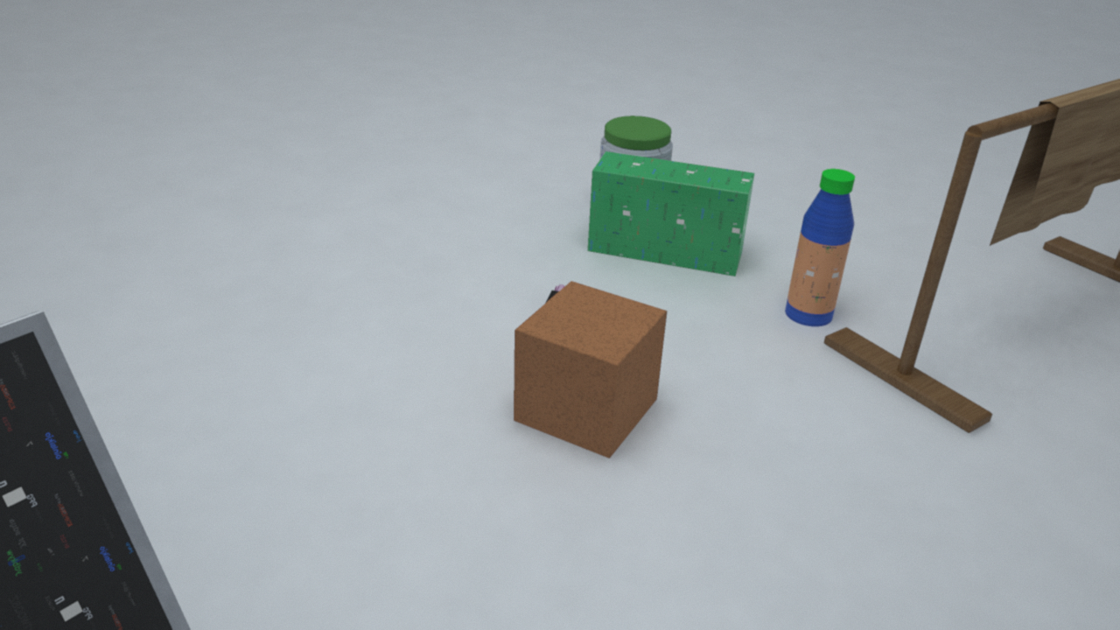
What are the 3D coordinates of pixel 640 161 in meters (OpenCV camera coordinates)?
(0.088, -0.168, 0.990)

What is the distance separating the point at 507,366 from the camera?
824mm

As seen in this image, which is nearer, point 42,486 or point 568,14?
point 42,486

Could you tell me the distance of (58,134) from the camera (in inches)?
49.38

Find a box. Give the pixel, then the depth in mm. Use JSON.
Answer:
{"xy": [669, 212], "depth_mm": 964}

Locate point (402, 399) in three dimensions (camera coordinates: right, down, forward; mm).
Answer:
(-136, 73, 777)

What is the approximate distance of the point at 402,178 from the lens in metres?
1.170

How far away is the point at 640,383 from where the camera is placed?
28.85 inches

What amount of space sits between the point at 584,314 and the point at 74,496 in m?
0.381

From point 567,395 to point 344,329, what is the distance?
267 mm

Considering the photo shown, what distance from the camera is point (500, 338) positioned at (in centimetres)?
86.2

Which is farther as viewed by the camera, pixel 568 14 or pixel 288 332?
pixel 568 14

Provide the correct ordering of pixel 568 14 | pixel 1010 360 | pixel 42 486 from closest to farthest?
pixel 42 486 → pixel 1010 360 → pixel 568 14

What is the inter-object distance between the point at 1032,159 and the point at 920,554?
0.376 meters

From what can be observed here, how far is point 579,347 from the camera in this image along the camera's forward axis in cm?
68.9

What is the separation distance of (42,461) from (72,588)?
0.242ft

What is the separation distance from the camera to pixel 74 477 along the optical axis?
507 millimetres

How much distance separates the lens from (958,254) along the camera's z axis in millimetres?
1045
